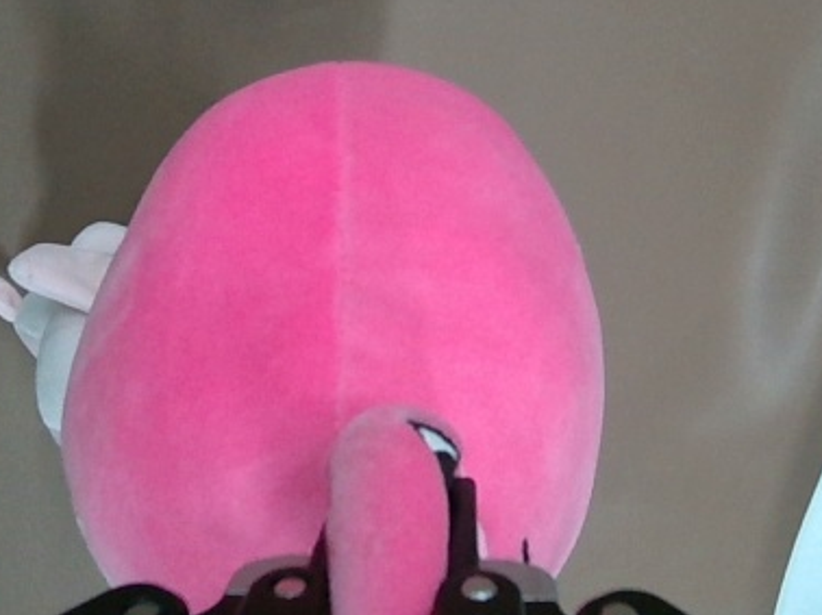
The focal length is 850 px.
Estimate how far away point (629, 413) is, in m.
0.612
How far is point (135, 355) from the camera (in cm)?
17.2
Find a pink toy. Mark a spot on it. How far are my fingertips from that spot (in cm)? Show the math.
Where the fingertips would meet: at (408, 562), depth: about 16.4 cm
Pink toy: at (346, 266), depth: about 17.4 cm
Ahead = object depth - fingertip depth = 17.4 - 16.4 = 1.0 cm
Right of the fingertips: about -1.3 cm
Down from the fingertips: about -5.8 cm
Straight-line distance = sqrt(ahead^2 + right^2 + down^2) = sqrt(1.0^2 + (-1.3)^2 + (-5.8)^2) = 6.0 cm
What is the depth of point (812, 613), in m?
0.746
